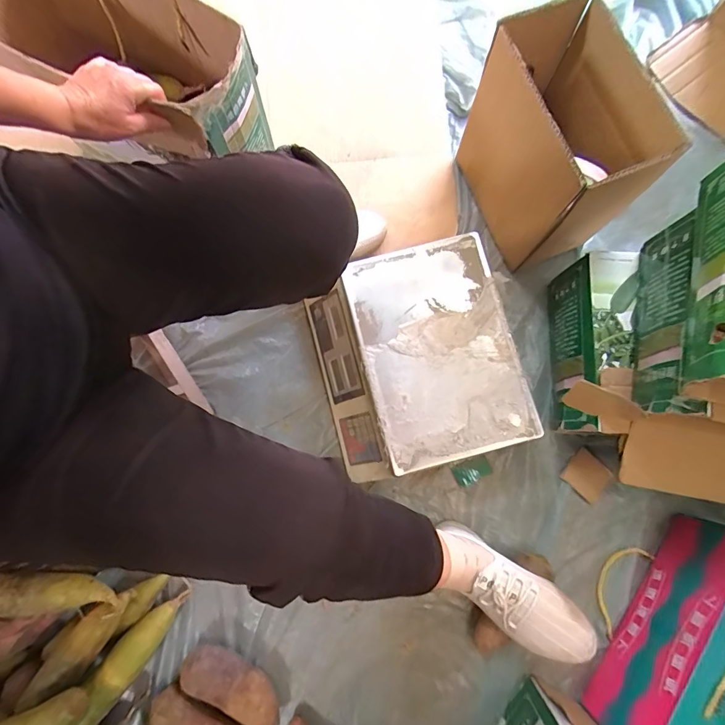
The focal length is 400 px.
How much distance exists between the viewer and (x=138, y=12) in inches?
22.88

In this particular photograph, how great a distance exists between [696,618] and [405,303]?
58.3 centimetres

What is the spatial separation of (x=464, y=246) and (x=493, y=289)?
8.5 centimetres

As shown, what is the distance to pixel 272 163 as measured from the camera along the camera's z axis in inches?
12.82

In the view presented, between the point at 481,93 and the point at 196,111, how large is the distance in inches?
18.31

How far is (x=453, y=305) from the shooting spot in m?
0.624

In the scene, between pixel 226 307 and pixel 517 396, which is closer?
pixel 226 307

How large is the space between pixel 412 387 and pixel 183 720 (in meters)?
0.585

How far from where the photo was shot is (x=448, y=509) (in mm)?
679

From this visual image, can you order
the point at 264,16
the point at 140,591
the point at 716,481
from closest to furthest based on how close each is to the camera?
the point at 716,481
the point at 140,591
the point at 264,16

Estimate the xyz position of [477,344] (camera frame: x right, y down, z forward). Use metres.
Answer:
(0.175, -0.027, 0.611)

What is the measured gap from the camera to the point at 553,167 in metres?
0.537

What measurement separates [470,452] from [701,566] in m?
0.372

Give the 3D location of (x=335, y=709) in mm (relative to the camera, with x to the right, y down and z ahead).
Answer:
(-42, 537, 622)

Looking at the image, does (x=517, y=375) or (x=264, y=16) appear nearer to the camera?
(x=517, y=375)

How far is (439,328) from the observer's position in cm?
62.0

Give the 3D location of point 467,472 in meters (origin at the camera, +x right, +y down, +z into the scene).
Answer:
(0.178, 0.186, 0.678)

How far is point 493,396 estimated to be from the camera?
593 mm

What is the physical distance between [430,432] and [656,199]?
1.935 feet

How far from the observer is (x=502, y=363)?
1.978 ft

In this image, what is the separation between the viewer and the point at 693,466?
22.38 inches

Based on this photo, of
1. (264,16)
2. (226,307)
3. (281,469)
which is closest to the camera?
(281,469)
